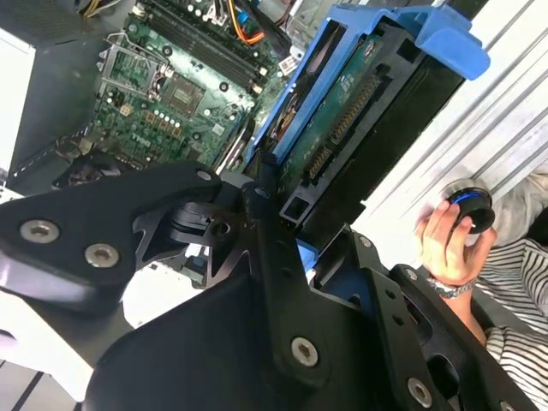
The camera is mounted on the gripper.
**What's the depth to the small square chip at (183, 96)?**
417 millimetres

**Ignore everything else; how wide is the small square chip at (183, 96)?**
41 millimetres

